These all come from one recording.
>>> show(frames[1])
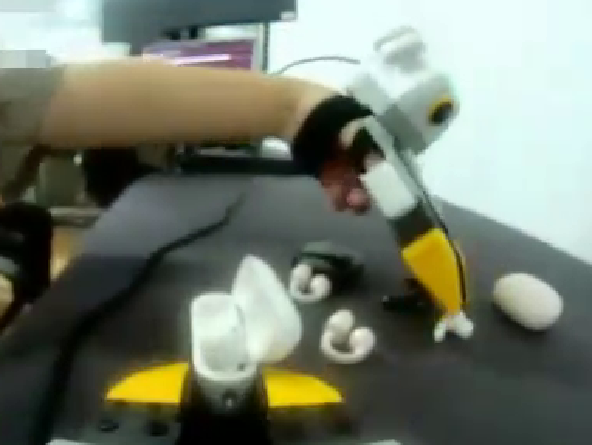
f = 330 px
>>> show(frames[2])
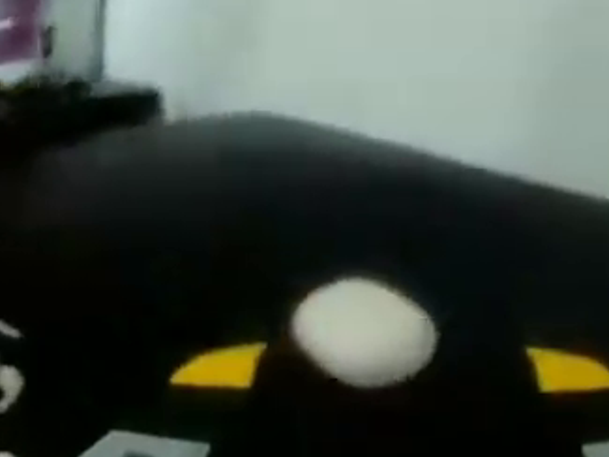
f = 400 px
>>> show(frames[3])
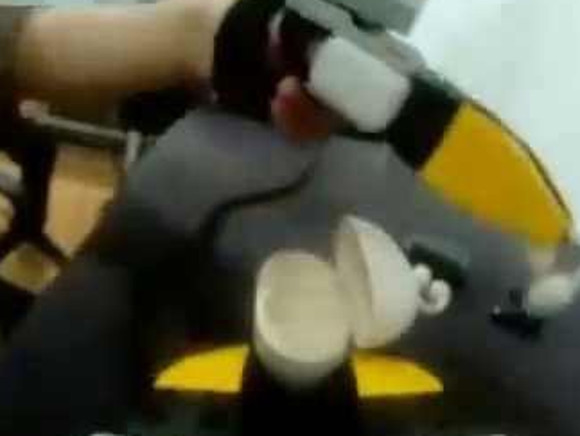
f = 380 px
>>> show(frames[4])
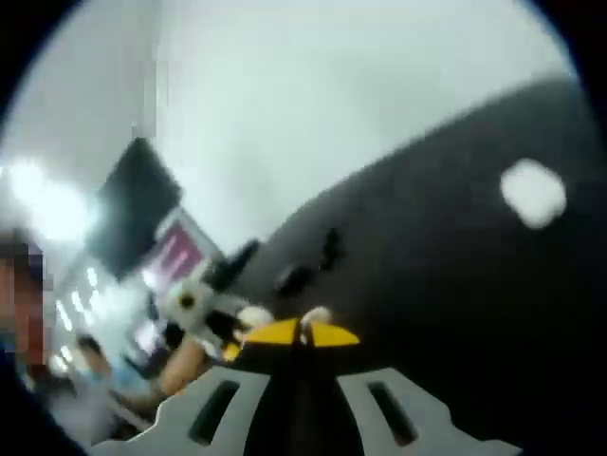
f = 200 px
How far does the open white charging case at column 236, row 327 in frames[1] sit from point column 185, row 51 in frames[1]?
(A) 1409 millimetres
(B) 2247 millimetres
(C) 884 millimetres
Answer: (C)
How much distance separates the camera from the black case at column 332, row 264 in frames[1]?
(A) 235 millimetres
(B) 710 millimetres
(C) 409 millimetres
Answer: (A)
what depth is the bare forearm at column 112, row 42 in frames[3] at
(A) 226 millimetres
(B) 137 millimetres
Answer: (A)
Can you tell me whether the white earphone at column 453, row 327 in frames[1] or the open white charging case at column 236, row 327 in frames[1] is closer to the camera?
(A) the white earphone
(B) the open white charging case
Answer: (B)
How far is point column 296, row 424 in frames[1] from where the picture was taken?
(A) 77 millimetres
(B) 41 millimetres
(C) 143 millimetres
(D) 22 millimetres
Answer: (A)
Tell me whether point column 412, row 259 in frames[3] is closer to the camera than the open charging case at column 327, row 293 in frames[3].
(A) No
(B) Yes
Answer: (A)
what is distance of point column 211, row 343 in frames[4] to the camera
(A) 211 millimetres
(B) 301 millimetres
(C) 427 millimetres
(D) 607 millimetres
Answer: (A)
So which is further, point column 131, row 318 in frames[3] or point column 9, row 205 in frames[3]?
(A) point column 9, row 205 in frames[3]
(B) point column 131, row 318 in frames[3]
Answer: (A)
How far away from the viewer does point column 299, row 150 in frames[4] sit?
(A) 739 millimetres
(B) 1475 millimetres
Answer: (A)
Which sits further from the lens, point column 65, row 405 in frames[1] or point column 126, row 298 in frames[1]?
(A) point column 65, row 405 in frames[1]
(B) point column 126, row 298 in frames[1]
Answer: (B)
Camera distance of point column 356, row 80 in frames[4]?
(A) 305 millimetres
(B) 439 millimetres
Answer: (B)
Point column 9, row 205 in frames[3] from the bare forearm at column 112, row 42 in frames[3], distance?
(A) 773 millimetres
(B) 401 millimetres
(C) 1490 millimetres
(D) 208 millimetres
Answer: (B)
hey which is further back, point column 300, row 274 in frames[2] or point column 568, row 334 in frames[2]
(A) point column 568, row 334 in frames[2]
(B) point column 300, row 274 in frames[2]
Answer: (B)
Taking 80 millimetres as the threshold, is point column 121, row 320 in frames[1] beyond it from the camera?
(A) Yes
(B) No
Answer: (A)
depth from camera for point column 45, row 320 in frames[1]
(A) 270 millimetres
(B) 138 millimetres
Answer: (B)
